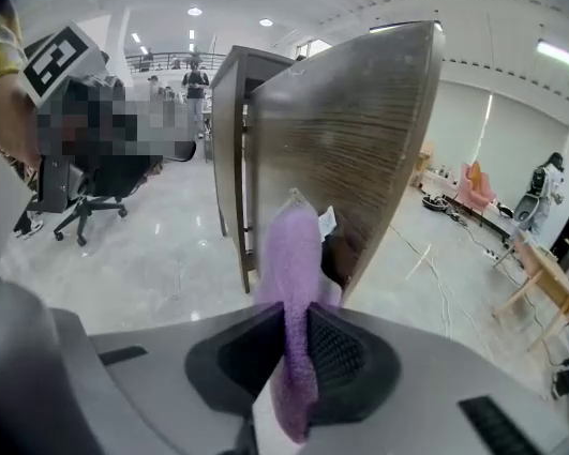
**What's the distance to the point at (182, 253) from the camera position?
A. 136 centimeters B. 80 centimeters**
B

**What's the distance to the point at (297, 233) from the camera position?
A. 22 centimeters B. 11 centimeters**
B

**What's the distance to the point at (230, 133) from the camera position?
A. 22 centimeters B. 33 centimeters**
B

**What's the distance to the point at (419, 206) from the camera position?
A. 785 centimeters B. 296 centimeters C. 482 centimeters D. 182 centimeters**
D

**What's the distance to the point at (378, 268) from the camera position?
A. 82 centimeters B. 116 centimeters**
A

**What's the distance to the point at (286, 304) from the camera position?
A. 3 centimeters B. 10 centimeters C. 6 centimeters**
B

